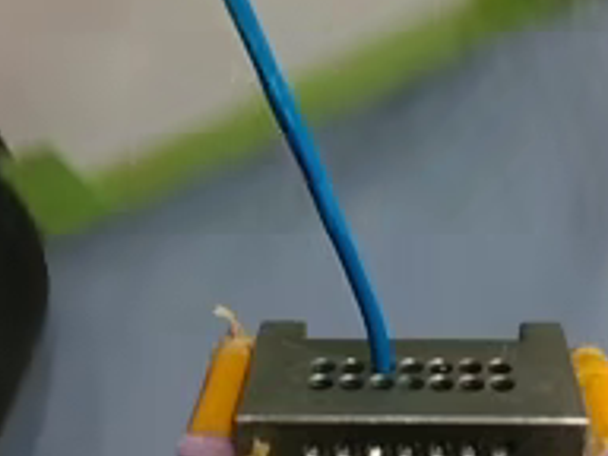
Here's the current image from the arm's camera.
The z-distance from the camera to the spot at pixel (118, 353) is 62.6 centimetres.
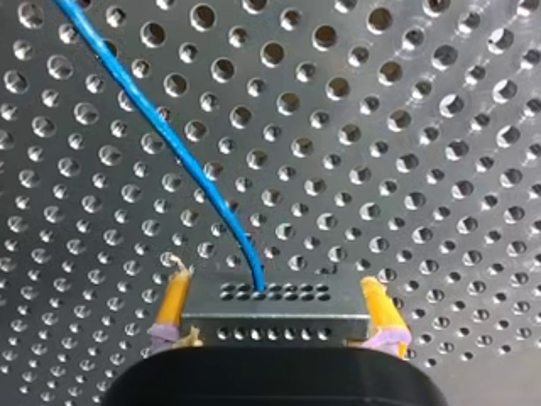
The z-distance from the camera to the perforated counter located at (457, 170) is 21.5 centimetres.
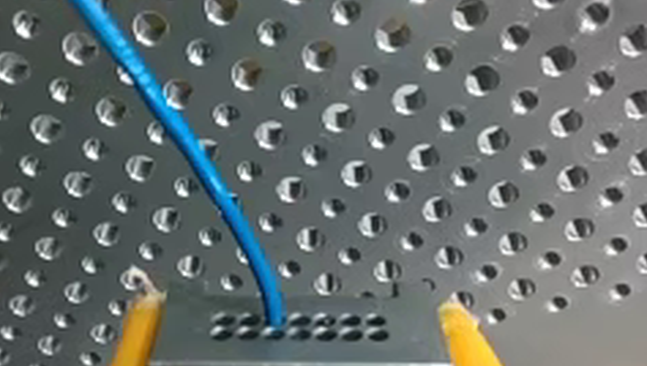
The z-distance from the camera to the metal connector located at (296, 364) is 10.2 centimetres.
